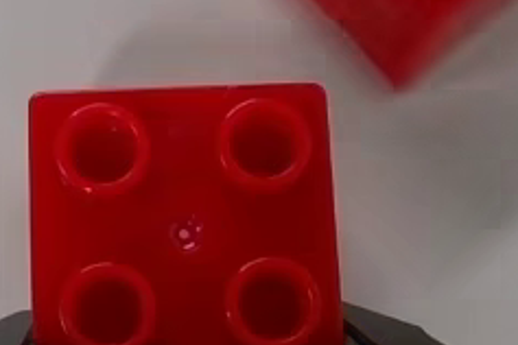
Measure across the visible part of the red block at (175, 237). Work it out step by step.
True size ≈ 3.0 cm
Endpoints: (32, 243), (336, 231)
Apparent size = √((336 - 32)² + (243 - 231)²) = 304 px
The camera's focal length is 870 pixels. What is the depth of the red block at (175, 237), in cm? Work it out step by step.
Depth = focal length × true size / apparent size = 870 × 3.0 / 304 = 8.6 cm
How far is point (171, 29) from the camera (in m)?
0.119
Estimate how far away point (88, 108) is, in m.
0.087
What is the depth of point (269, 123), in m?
0.089
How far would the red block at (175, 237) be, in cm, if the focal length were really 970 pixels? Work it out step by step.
Depth = focal length × true size / apparent size = 970 × 3.0 / 304 = 9.6 cm
